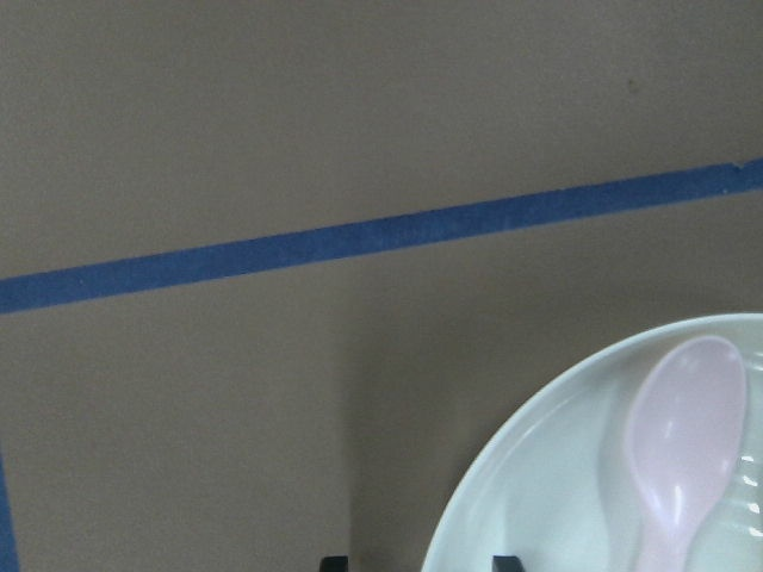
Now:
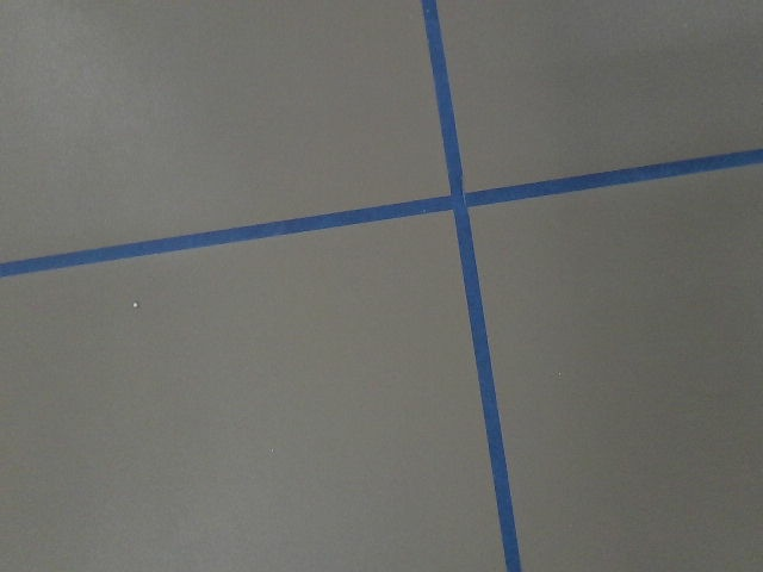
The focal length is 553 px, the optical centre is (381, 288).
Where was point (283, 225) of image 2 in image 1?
out of view
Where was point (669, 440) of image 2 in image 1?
out of view
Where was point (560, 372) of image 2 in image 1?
out of view
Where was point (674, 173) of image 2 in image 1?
[451, 234]
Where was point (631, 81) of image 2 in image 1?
[356, 34]
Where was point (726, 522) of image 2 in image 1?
out of view
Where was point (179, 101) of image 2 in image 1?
out of view
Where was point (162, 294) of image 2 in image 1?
out of view
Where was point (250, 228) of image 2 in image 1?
out of view
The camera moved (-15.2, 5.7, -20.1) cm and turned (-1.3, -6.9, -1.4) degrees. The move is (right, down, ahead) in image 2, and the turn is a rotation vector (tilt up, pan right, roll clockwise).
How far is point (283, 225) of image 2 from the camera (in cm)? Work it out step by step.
In image 1: out of view, so can't triangulate
Estimated depth ≈ 38.4 cm
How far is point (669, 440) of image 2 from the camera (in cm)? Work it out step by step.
In image 1: out of view, so can't triangulate
Estimated depth ≈ 36.6 cm
